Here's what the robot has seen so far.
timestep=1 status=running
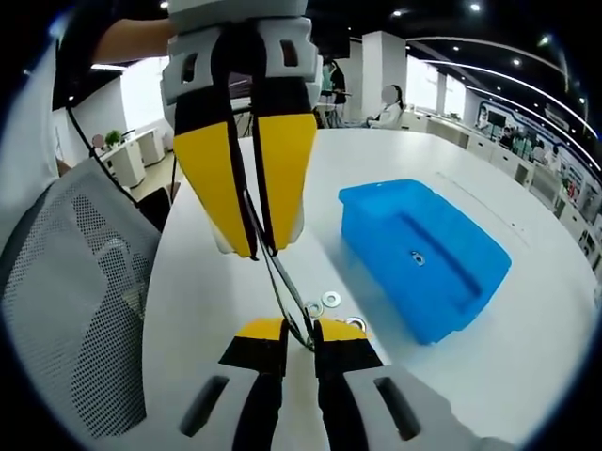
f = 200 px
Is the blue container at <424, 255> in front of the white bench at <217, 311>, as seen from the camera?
No.

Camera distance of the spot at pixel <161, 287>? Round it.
Its depth is about 16 cm.

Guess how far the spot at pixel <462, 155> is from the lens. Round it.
Somewhere near 58 cm.

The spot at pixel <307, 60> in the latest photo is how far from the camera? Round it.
6 cm from the camera.

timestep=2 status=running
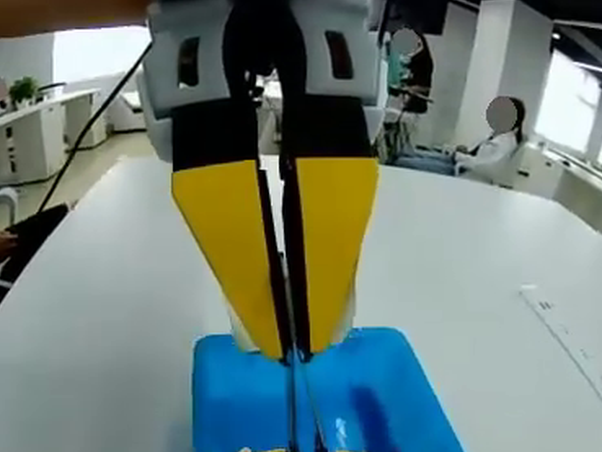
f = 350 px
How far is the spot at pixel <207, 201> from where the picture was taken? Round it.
Depth: 8 cm.

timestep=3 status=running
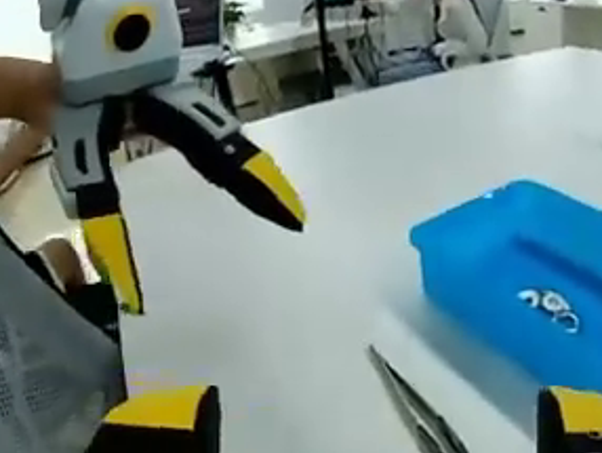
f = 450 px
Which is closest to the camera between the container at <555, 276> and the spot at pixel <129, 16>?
The spot at pixel <129, 16> sits closer.

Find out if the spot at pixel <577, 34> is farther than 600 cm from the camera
No.

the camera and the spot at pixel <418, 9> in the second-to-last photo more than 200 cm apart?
No.

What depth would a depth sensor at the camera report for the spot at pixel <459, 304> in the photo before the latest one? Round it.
That's 31 cm.

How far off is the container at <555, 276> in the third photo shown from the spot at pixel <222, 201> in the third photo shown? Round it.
It comes to 37 cm.

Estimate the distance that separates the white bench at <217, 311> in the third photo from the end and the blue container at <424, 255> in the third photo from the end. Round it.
Roughly 22 cm.

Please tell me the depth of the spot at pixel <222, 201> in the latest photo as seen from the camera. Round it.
Roughly 53 cm.

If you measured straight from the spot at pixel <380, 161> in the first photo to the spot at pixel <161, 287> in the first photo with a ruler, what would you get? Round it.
Just about 47 cm.

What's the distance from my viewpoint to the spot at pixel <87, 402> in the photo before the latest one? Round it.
Somewhere near 17 cm.

